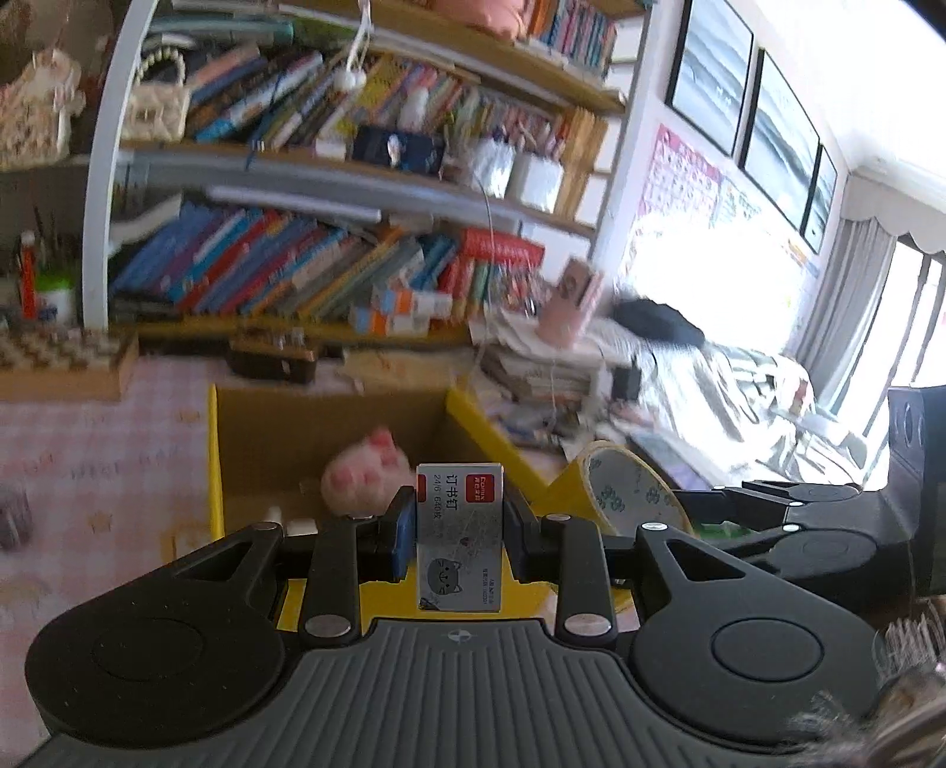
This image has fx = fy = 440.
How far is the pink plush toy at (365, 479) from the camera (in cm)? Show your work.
Physical span ≈ 8.5 cm
Edges: (325, 506), (404, 454)
Span in the image = √((404 - 325)² + (506 - 454)²) = 95 px
Depth = focal length × physical span / span in the image = 440 × 8.5 / 95 = 39.4 cm
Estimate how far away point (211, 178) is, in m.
0.641
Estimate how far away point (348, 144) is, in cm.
64.0
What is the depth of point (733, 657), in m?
0.046
